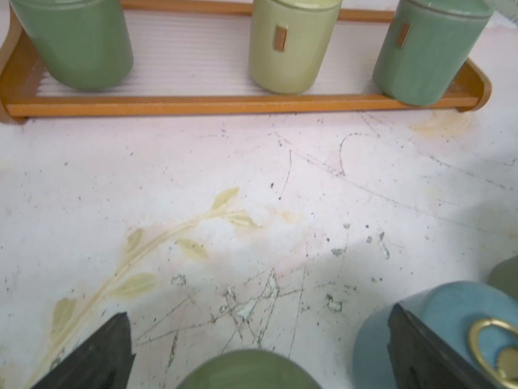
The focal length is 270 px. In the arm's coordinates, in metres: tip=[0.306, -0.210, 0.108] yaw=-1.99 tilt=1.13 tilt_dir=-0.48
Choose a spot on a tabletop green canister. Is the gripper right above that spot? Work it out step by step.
Tabletop green canister: at (241, 386)
Where the gripper would land: (255, 338)
Offset right in the picture ≈ -0.006 m
Offset up in the picture ≈ -0.015 m
Picture right, in the arm's axes = (cos(yaw), sin(yaw)) = (cos(-1.99), sin(-1.99)) = (-0.407, -0.913)
Picture up, in the arm's axes = (-sin(yaw), cos(yaw)) = (0.913, -0.407)
Move = offset right × picture right + offset up × picture up = -0.006 × (-0.407, -0.913) + (-0.015) × (0.913, -0.407) = (-0.011, 0.012) m
Goal = tip + move = (0.306, -0.210) + (-0.011, 0.012) = (0.295, -0.198) m
Distance to move = √((-0.011)² + 0.012²) = 0.016 m
Lined up (within 0.02 m)? 0.016 < 0.02, so yes
